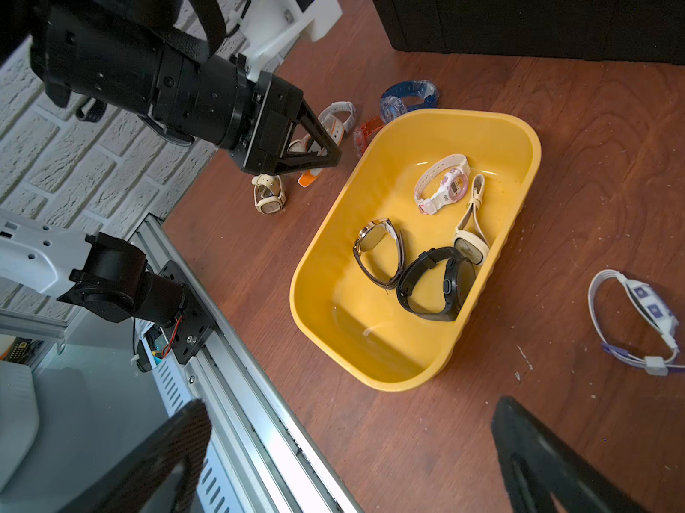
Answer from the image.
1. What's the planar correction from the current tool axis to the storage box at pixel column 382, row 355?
25mm to the right, then 118mm down
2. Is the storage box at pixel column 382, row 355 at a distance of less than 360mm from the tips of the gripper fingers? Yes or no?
Yes
